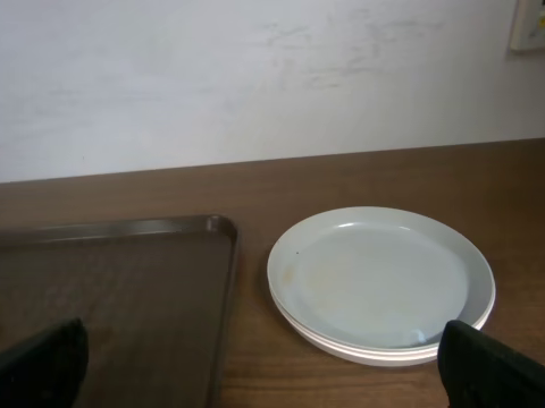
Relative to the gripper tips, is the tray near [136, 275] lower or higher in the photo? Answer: The tray near [136, 275] is higher in the photo.
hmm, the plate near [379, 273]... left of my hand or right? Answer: Right for the plate near [379, 273].
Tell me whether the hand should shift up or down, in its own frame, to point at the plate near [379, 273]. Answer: You'd move down.
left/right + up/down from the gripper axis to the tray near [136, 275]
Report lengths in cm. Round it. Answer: Move 13 centimetres to the left and 16 centimetres down.
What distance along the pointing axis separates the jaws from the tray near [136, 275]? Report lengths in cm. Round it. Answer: 25 centimetres more.
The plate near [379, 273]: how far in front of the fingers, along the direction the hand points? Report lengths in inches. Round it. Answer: 8 inches or so.
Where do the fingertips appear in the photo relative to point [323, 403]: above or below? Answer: In the photo, the fingertips are above point [323, 403].
